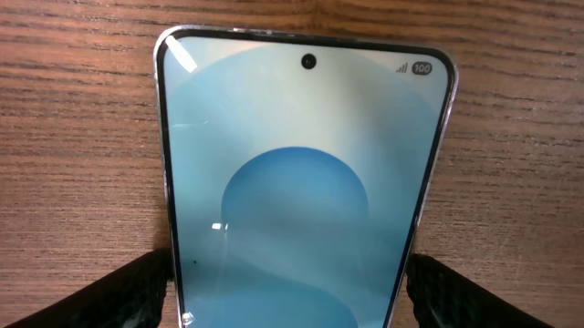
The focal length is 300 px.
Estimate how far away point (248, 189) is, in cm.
8.2
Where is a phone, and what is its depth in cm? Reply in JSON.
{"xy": [305, 115], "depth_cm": 7.6}
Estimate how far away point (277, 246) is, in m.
0.090
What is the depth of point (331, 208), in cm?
8.6
